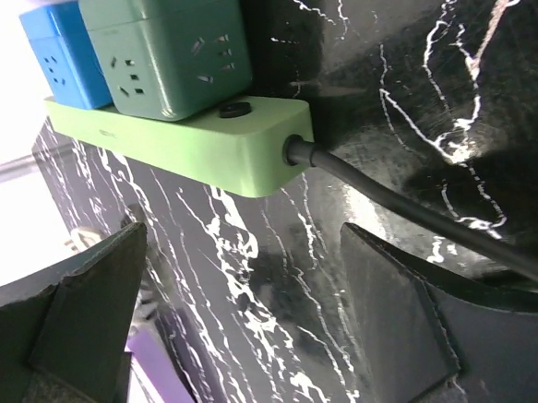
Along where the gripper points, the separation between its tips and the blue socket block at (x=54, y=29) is 4.4 in.
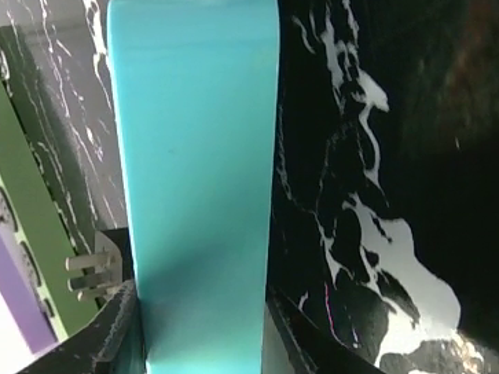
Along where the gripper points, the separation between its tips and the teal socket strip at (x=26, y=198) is 7.3 in.
